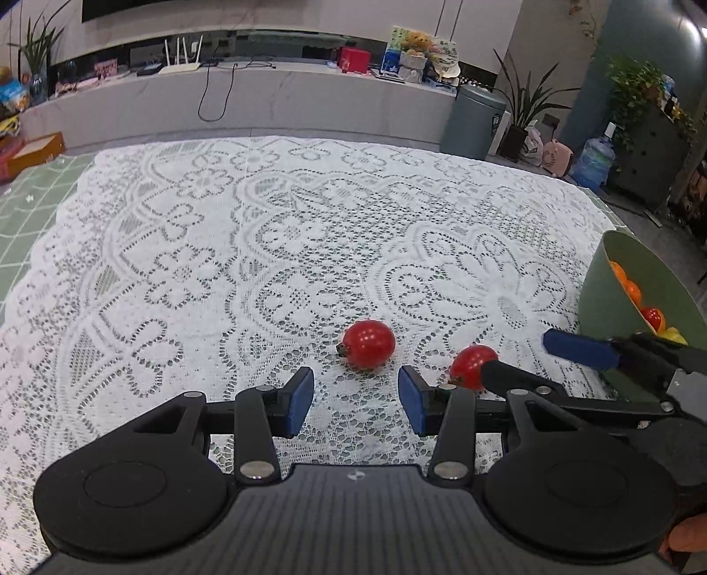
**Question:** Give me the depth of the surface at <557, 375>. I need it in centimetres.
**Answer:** 23.1

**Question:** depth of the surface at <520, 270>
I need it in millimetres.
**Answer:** 317

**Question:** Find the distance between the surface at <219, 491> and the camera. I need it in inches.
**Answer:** 2.0

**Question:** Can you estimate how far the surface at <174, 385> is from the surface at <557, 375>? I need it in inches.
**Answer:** 11.2

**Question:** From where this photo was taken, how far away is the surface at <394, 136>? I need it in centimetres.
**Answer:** 161.1

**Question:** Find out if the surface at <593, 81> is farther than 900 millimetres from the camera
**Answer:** yes

